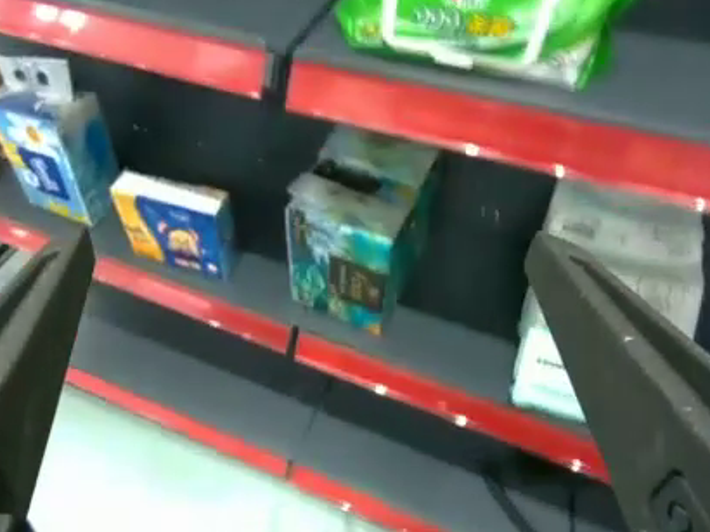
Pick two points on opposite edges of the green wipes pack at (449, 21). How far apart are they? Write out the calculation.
Real size ≈ 19.2 cm
Edges: (338, 21), (613, 21)
Size in pixels = 613 − 338 = 275 px
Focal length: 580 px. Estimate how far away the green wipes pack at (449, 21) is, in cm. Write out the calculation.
Distance from the camera = focal length × real size ÷ size in pixels = 580 × 19.2 ÷ 275 = 40.5 cm
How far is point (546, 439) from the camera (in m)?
0.671
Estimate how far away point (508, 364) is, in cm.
72.1
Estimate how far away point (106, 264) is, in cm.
83.2
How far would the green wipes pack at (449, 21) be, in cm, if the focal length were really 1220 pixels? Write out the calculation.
Distance from the camera = focal length × real size ÷ size in pixels = 1220 × 19.2 ÷ 275 = 85.2 cm
